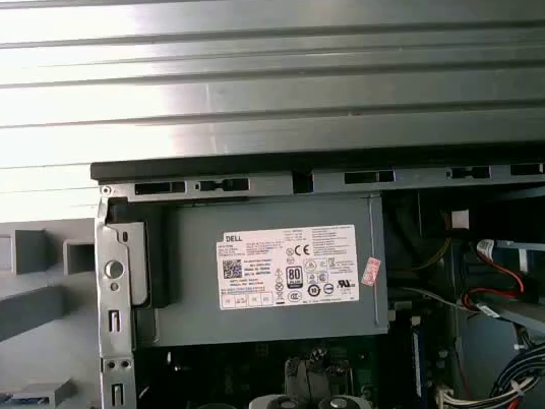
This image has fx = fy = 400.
[request] closer to camera: the spot at pixel [63, 174] or the power supply at pixel [273, 269]?
[reply] power supply at pixel [273, 269]
[request] What depth would a depth sensor at the camera report for the spot at pixel [94, 111], in millimeters? Digits only.
[reply] 387
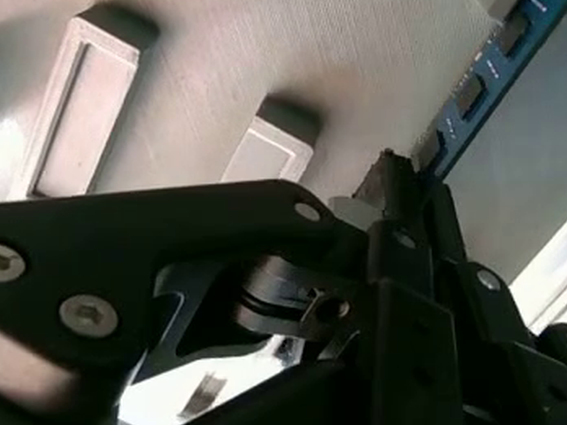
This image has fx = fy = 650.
[request] closer to camera: the spot at pixel [554, 308] or the spot at pixel [39, 209]?
[reply] spot at pixel [39, 209]
[request] What depth would a depth sensor at the camera report for the spot at pixel [21, 350], in millimeters? Digits only.
[reply] 72
